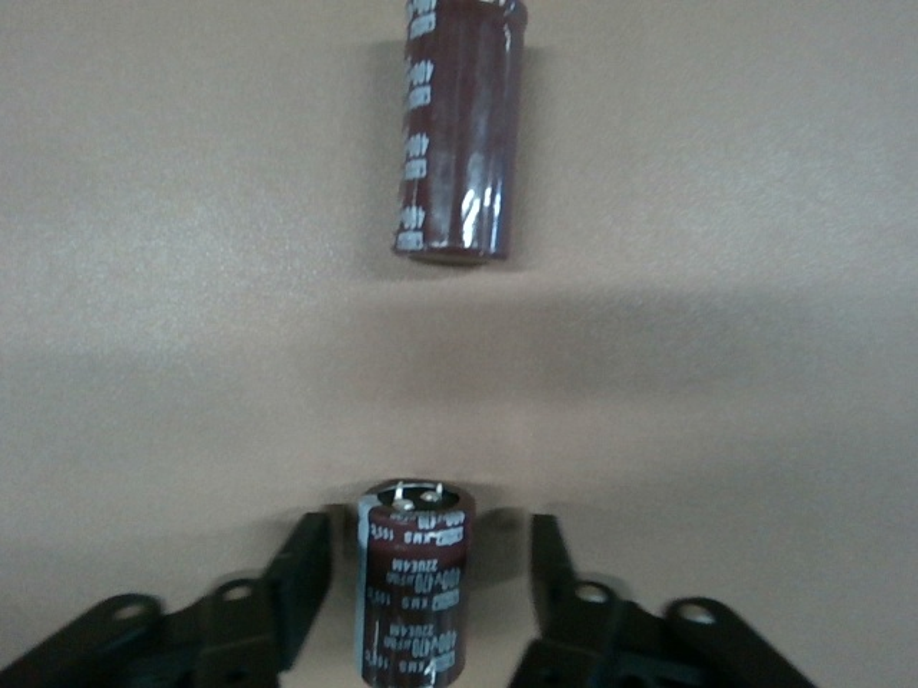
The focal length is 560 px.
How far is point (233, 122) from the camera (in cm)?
14.9
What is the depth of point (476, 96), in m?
0.126
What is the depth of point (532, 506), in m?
0.163
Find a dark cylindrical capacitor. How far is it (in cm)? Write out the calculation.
Position in the image: (464, 50)
Endpoints: (405, 127), (515, 133)
Size in pixels = √((515 - 405)² + (133 - 127)²) = 110 px
Physical size ≈ 2.6 cm
Distance from the camera = focal length · physical size / size in pixels = 560 · 2.6 / 110 = 13.2 cm
